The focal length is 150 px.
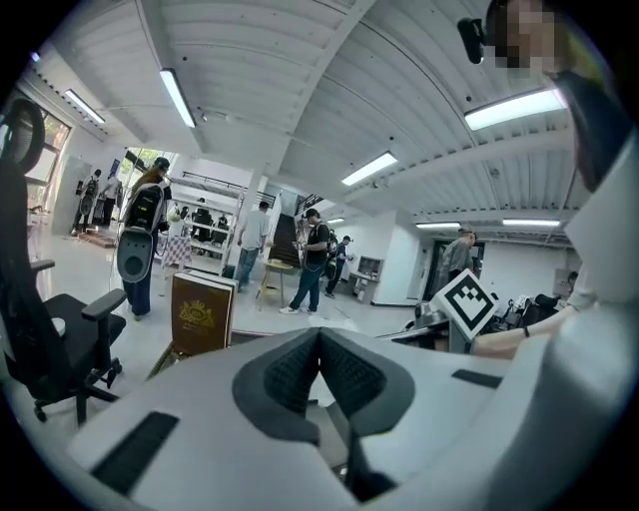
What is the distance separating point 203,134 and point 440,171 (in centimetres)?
442.9

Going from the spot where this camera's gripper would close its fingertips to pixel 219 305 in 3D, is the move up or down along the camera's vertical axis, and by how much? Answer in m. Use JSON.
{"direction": "down", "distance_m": 0.070}

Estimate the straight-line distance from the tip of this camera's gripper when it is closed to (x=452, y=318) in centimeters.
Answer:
13.8

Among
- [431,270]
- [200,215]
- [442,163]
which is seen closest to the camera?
[442,163]

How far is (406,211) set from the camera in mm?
3856

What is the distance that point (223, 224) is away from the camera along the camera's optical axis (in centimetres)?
309.0

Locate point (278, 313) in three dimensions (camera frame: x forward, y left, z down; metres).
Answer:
(2.148, 0.605, 0.897)

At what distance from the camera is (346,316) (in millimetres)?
2731

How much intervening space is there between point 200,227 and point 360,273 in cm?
429.0

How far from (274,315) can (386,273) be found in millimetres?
3117

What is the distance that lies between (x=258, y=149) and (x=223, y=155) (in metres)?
1.035

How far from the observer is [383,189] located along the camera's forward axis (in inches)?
115.53

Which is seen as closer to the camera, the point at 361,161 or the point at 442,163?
the point at 442,163

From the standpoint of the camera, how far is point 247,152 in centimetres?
275.3

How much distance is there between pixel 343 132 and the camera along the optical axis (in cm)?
185.6

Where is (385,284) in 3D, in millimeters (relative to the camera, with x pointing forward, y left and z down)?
(3881, -1860, 831)

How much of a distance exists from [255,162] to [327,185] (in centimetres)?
190.1

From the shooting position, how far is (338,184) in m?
3.523

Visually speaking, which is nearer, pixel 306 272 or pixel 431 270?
pixel 306 272

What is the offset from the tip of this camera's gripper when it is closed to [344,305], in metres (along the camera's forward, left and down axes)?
(3.231, -0.612, 1.131)

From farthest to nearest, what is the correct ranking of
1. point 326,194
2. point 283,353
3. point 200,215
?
point 326,194, point 200,215, point 283,353

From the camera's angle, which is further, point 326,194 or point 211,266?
point 326,194

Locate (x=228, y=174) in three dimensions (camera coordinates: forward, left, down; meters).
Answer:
(3.616, 2.562, -2.304)

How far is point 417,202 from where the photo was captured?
10.476 feet

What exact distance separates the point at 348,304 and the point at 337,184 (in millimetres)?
3003

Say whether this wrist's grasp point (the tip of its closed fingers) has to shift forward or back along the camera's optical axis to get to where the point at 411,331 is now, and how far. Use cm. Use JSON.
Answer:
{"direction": "forward", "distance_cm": 3.4}

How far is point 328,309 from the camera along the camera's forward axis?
287.8 cm
